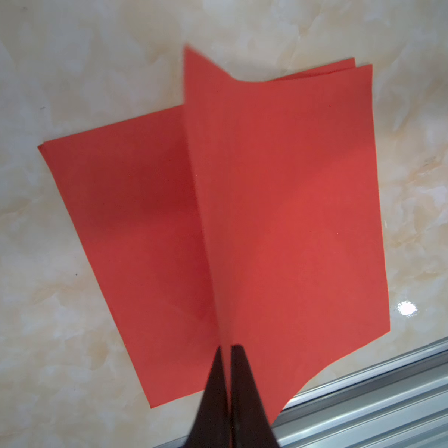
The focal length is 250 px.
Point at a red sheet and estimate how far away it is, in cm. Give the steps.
Position in the image: (285, 227)
Edges: (101, 289), (376, 171)
Size in the image = √((376 - 101)² + (289 - 171)²) = 299 px
Real size ≈ 20.4 cm
Depth = focal length × real size / size in the image = 250 × 20.4 / 299 = 17.1 cm
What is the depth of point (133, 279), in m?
0.170
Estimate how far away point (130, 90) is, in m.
0.144
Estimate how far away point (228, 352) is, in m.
0.089
